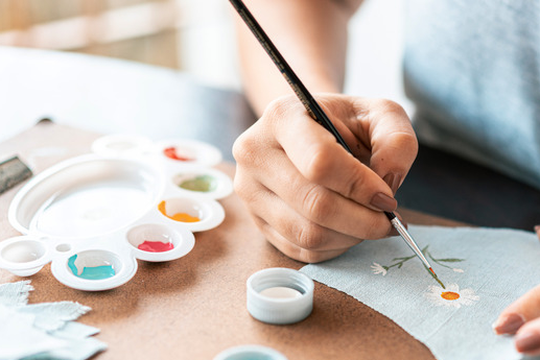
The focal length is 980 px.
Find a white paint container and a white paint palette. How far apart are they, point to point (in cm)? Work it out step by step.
White paint container: at (279, 295), depth ≈ 47.2 cm
White paint palette: at (115, 210), depth ≈ 53.4 cm
Offset across the image ≈ 10.2 cm
Depth offset = 53.4 - 47.2 = 6.2 cm
Straight-line distance = sqrt(offset across the image^2 + depth offset^2) = sqrt(10.2^2 + 6.2^2) = 11.9 cm
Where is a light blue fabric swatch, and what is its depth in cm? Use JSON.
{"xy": [464, 273], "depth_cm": 50.9}
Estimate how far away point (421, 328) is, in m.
0.462
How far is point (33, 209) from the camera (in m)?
0.533
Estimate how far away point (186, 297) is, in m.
0.473
